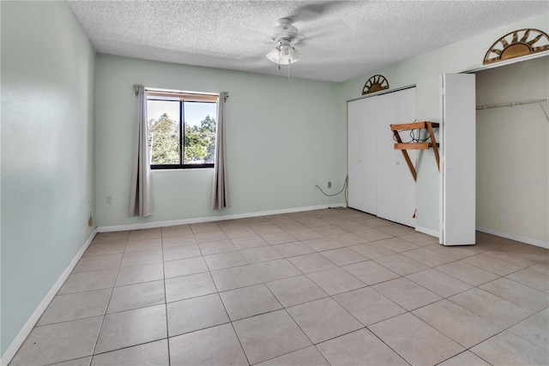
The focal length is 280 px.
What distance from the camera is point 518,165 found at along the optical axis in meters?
3.51

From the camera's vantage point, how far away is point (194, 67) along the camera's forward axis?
4.26 m

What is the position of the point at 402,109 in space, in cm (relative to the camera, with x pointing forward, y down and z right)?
(415, -110, 192)

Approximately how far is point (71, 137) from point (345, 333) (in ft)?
9.57

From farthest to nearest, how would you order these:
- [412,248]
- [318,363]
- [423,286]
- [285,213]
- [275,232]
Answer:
[285,213] > [275,232] > [412,248] > [423,286] > [318,363]

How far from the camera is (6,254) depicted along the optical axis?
58.0 inches

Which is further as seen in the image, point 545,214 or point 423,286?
point 545,214

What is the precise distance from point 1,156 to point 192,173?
2912mm

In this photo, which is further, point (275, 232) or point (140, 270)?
point (275, 232)

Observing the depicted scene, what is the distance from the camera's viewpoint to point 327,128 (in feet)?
17.7

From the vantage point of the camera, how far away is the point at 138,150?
3900mm

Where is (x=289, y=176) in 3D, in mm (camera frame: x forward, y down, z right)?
(5082, -126, 275)

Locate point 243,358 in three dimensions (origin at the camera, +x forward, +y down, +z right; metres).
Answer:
(1.49, 0.95, -0.17)

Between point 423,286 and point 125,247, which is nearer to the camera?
point 423,286

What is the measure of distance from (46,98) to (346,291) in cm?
270

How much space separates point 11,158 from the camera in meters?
1.56

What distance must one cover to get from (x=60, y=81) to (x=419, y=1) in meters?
3.19

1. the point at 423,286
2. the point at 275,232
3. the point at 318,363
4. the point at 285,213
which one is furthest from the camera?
the point at 285,213

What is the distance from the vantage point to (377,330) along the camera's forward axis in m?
1.73

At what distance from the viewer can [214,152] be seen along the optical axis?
4500mm

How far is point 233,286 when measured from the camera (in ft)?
7.59

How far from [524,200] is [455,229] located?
108 centimetres

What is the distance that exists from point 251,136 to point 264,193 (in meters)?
1.01
